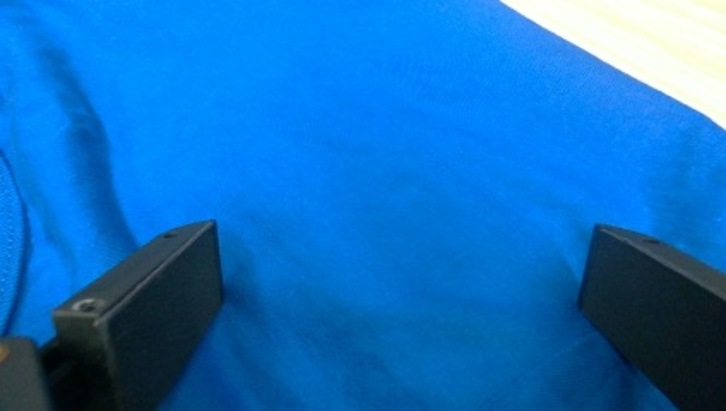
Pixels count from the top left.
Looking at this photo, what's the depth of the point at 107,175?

0.107 m

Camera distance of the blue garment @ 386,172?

0.105 m

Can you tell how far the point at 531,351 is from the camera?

0.086 m

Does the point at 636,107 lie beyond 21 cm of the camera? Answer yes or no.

No

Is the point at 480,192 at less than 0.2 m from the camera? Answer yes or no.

Yes

